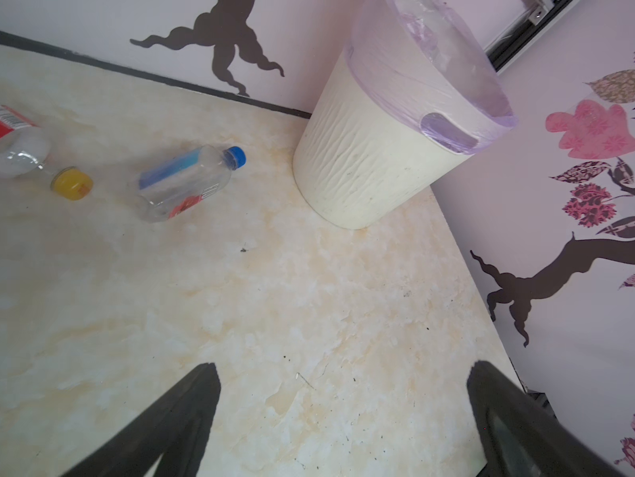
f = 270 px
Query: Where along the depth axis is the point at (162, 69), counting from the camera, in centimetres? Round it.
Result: Its depth is about 48 centimetres.
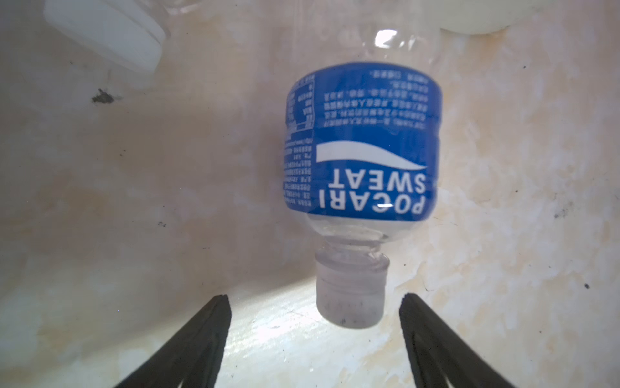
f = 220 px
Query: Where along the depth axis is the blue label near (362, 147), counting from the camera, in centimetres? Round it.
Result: Its depth is about 7 centimetres.
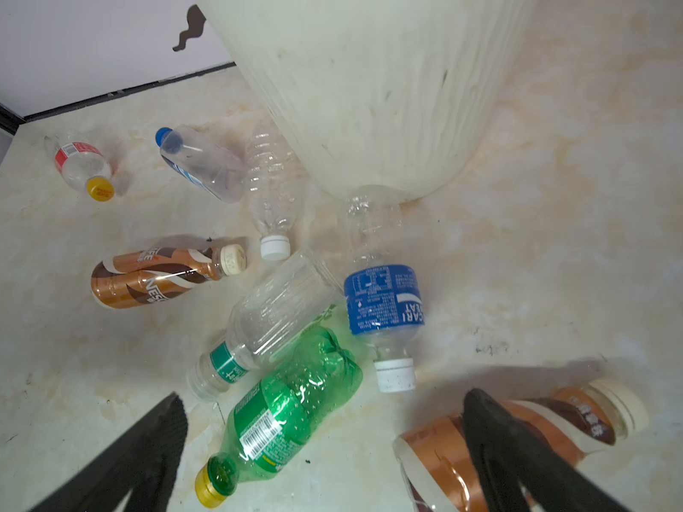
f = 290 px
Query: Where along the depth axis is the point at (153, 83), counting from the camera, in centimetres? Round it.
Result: Its depth is about 52 centimetres.
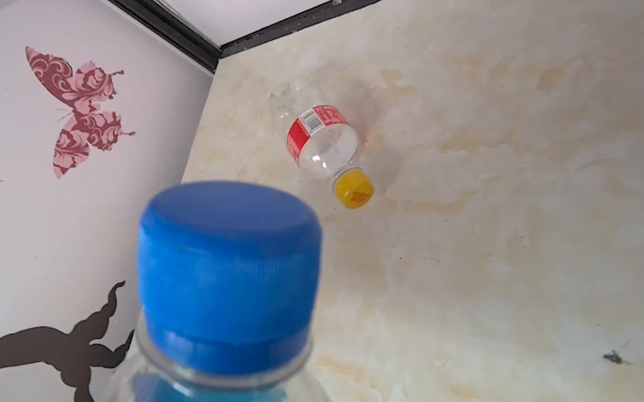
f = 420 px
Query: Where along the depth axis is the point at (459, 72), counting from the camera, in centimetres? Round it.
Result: Its depth is about 40 centimetres.
